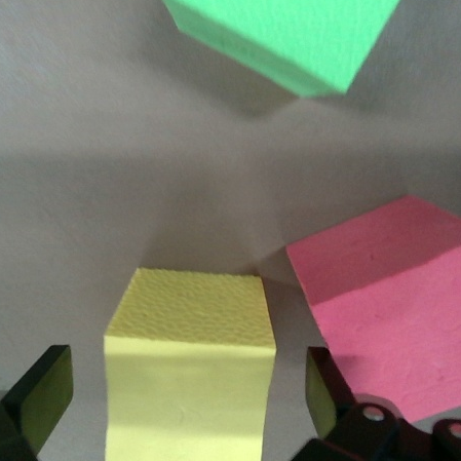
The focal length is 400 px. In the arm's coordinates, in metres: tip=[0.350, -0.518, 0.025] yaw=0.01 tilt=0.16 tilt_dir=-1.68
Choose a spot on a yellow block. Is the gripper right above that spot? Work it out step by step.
Yellow block: at (188, 347)
Spot straight below the gripper: (188, 369)
Offset right in the picture ≈ 0.002 m
Offset up in the picture ≈ 0.026 m
Picture right, in the arm's axes = (cos(yaw), sin(yaw)) = (cos(0.01), sin(0.01)) = (1.000, 0.010)
Picture up, in the arm's axes = (-sin(yaw), cos(yaw)) = (-0.010, 1.000)
Move = offset right × picture right + offset up × picture up = 0.002 × (1.000, 0.010) + 0.026 × (-0.010, 1.000) = (0.002, 0.026) m
New position = tip + move = (0.350, -0.518) + (0.002, 0.026) = (0.352, -0.492) m
Length of the move = √(0.002² + 0.026²) = 0.026 m
Lined up (within 0.02 m)? 0.026 ≥ 0.02, so no
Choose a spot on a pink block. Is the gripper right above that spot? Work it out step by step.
Pink block: at (402, 281)
Spot straight below the gripper: (188, 369)
Offset right in the picture ≈ 0.071 m
Offset up in the picture ≈ 0.049 m
Picture right, in the arm's axes = (cos(yaw), sin(yaw)) = (cos(0.01), sin(0.01)) = (1.000, 0.010)
Picture up, in the arm's axes = (-sin(yaw), cos(yaw)) = (-0.010, 1.000)
Move = offset right × picture right + offset up × picture up = 0.071 × (1.000, 0.010) + 0.049 × (-0.010, 1.000) = (0.071, 0.050) m
New position = tip + move = (0.350, -0.518) + (0.071, 0.050) = (0.421, -0.468) m
Length of the move = √(0.071² + 0.050²) = 0.087 m
Lined up (within 0.02 m)? 0.087 ≥ 0.02, so no
